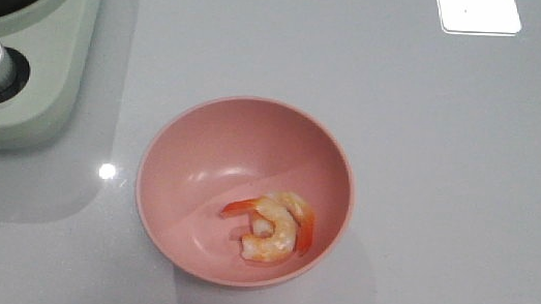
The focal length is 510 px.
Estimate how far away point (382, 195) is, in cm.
38.0
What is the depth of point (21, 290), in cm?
34.7
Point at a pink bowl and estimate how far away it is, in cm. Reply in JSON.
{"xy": [231, 149], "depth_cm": 36.6}
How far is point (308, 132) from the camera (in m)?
0.34
